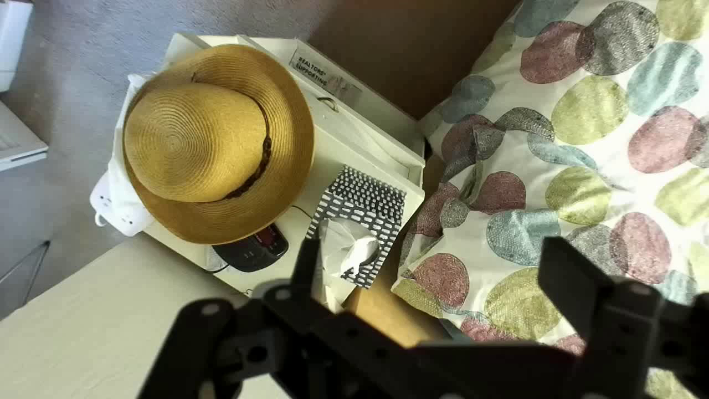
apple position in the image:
Can't see any apple
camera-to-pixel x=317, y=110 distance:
71 centimetres
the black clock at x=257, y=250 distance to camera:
69 centimetres
